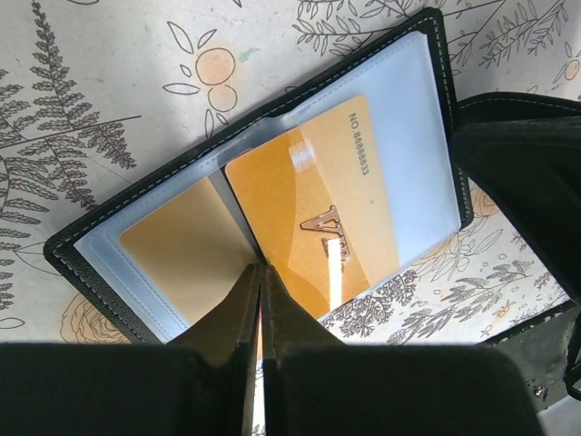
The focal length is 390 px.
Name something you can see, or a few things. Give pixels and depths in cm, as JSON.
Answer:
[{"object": "holder", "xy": [425, 127], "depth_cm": 15.8}]

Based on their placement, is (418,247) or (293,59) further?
(418,247)

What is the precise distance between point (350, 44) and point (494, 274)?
0.168 metres

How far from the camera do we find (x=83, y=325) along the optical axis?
137 millimetres

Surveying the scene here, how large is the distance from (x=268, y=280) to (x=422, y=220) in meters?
0.086

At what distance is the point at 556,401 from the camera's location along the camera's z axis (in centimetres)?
34.9

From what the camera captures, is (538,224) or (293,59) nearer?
(293,59)

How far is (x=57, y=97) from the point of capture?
106 mm

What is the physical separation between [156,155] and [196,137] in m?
0.014

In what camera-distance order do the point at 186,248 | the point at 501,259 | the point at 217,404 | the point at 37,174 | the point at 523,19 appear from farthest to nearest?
1. the point at 501,259
2. the point at 523,19
3. the point at 186,248
4. the point at 37,174
5. the point at 217,404

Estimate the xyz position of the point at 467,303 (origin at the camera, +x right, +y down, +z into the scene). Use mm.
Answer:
(105, 51, 237)

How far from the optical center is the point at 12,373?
1.20 inches

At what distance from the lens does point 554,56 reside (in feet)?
0.600

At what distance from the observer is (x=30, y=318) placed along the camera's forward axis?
127mm

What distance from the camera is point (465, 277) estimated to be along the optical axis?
22.5 cm

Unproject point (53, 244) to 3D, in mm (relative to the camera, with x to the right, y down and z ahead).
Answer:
(-74, 8, 117)

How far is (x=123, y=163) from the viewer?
121 mm

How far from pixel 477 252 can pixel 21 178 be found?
21.5cm
